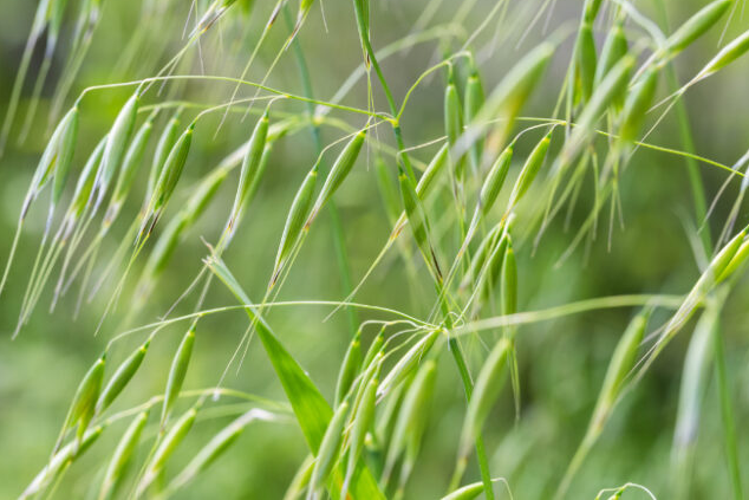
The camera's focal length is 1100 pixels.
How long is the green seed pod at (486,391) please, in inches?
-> 0.9 inches
